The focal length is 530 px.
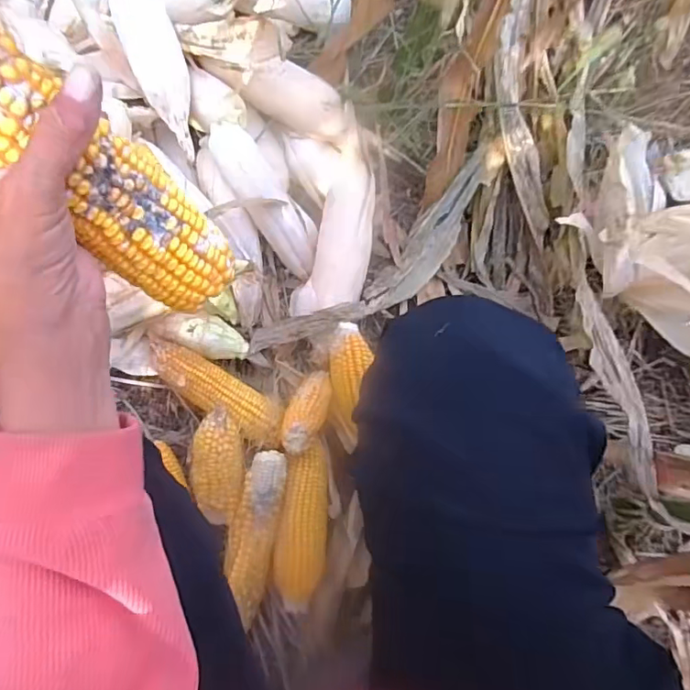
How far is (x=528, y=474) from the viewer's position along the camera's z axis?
0.363 metres

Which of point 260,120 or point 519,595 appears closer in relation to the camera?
point 519,595

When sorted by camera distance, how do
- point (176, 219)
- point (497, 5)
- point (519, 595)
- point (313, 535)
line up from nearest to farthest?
point (176, 219)
point (519, 595)
point (497, 5)
point (313, 535)

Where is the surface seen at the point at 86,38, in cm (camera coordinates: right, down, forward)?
(-33.4, -39.5, 63.2)

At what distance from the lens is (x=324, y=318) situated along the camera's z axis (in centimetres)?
66.7

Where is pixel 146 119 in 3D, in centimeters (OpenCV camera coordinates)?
(-25.6, -28.8, 64.0)

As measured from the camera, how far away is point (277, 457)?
60.8 cm

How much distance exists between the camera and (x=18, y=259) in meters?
0.204

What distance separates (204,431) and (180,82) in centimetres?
42.3

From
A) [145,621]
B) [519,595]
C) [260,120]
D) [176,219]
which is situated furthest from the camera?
[260,120]

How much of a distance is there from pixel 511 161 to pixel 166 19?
0.460 meters

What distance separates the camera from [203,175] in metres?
0.666

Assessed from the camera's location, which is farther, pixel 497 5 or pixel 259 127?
pixel 259 127

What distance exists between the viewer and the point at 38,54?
1.946 ft

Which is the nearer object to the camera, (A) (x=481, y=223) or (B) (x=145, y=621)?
(B) (x=145, y=621)

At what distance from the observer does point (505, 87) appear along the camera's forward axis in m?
0.664

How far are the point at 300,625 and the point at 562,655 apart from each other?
0.317 metres

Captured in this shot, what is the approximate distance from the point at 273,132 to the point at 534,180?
33.0 cm

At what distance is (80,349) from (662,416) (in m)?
0.737

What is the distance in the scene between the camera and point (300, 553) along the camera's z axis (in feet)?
1.988

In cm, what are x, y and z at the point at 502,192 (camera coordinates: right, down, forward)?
(19.5, -19.7, 72.6)

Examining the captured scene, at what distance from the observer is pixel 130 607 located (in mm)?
231

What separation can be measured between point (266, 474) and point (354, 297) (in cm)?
24.1
